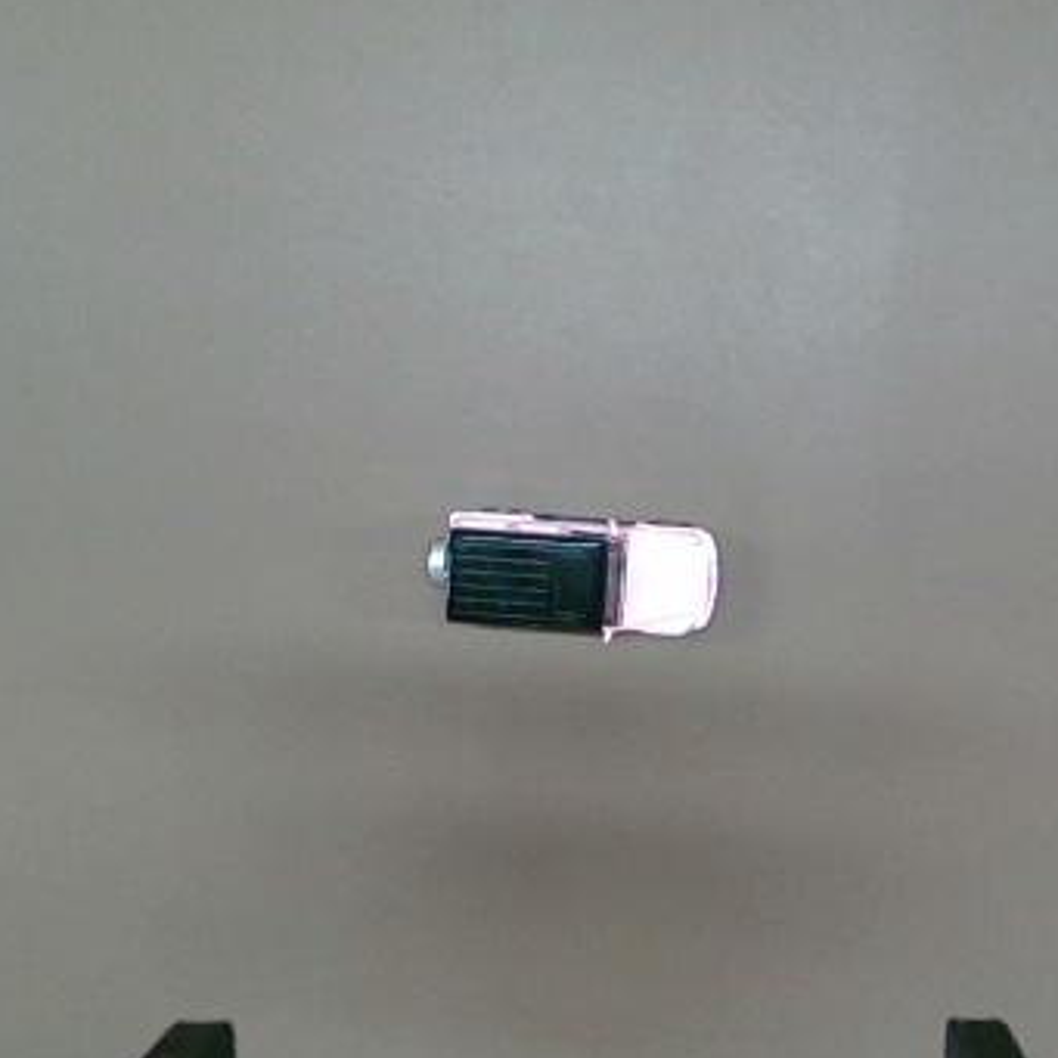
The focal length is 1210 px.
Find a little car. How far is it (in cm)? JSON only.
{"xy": [569, 575], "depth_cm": 53.5}
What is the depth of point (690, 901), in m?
0.608
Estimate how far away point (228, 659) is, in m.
0.590
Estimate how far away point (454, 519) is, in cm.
55.0
